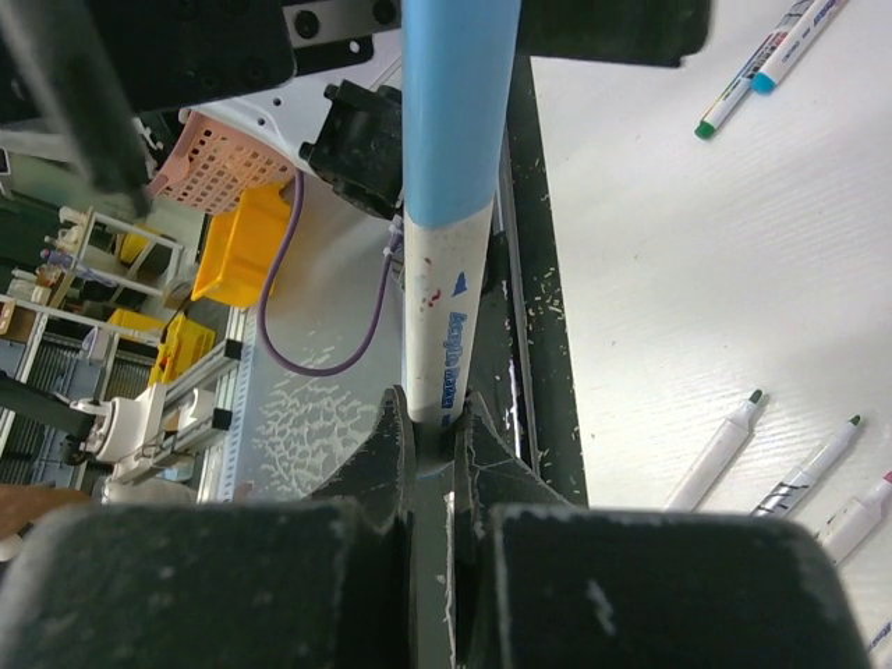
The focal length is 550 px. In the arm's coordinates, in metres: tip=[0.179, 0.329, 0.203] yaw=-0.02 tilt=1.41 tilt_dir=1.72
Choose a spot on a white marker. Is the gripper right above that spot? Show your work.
White marker: at (445, 328)
Spot straight below the gripper: (715, 485)
Error right in the picture ≈ 0.042 m, ignoring height (the point only appears left of the landing spot because of the viewpoint)
Error up in the picture ≈ -0.008 m, ignoring height (the point only appears above the landing spot because of the viewpoint)
Picture right, in the arm's axes = (cos(yaw), sin(yaw)) = (cos(-0.02), sin(-0.02)) = (1.000, -0.020)
Picture up, in the arm's axes = (-sin(yaw), cos(yaw)) = (0.020, 1.000)
Move = error right · picture right + error up · picture up = 0.042 · (1.000, -0.020) + (-0.008) · (0.020, 1.000) = (0.042, -0.009) m
New position = tip + move = (0.179, 0.329) + (0.042, -0.009) = (0.221, 0.320) m
Distance to move = √(0.042² + (-0.009)²) = 0.043 m
Lined up (within 0.02 m)? 0.043 ≥ 0.02, so no
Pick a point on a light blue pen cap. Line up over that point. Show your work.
Light blue pen cap: at (460, 112)
Spot straight below the gripper: (715, 485)
Error right in the picture ≈ 0.071 m, ignoring height (the point only appears left of the landing spot because of the viewpoint)
Error up in the picture ≈ 0.001 m
Picture right, in the arm's axes = (cos(yaw), sin(yaw)) = (cos(-0.02), sin(-0.02)) = (1.000, -0.020)
Picture up, in the arm's axes = (-sin(yaw), cos(yaw)) = (0.020, 1.000)
Move = error right · picture right + error up · picture up = 0.071 · (1.000, -0.020) + 0.001 · (0.020, 1.000) = (0.071, 0.000) m
New position = tip + move = (0.179, 0.329) + (0.071, 0.000) = (0.250, 0.329) m
Distance to move = √(0.071² + 0.000²) = 0.071 m
Lined up to begin with (within 0.02 m)? 0.071 ≥ 0.02, so no
